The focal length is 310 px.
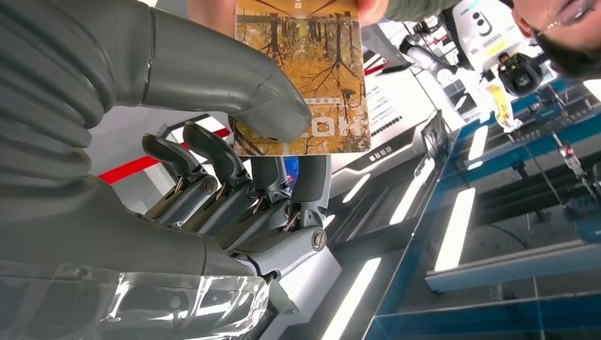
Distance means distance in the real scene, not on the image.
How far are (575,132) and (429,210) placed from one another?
177.1cm

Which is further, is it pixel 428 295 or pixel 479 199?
pixel 479 199

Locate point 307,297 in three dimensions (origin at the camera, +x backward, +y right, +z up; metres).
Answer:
(-3.543, 0.097, -1.434)

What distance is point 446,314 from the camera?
2.089 metres

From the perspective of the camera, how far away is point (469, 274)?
7.628 feet

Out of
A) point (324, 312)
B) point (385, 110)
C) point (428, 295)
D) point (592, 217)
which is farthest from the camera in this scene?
point (385, 110)

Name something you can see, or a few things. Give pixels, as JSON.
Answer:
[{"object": "card", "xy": [302, 78]}]

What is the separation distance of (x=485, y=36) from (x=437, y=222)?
231.2 cm

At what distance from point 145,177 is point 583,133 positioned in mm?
5269

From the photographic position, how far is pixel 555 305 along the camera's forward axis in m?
1.755

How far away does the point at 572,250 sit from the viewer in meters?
1.890

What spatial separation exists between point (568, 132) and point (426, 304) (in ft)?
8.686

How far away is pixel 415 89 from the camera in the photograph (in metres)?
6.427

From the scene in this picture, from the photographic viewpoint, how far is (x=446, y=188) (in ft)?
13.197

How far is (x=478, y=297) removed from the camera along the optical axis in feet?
7.467

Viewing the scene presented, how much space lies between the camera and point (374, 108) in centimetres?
672.9

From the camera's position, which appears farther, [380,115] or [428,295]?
[380,115]

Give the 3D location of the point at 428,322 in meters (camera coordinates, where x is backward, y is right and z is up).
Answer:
(-2.184, 0.929, -1.073)
